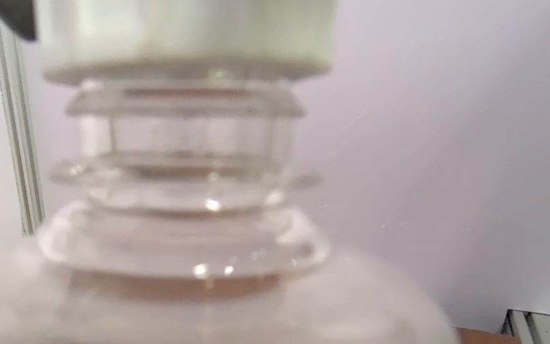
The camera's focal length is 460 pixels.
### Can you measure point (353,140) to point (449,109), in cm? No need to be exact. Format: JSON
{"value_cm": 9}

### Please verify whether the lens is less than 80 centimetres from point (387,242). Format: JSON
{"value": true}

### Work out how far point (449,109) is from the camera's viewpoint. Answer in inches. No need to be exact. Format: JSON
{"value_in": 22}

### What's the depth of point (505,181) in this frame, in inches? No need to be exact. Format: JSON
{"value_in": 22}

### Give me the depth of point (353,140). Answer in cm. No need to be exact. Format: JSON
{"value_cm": 59}

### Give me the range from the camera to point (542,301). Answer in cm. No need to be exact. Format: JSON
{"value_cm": 59}

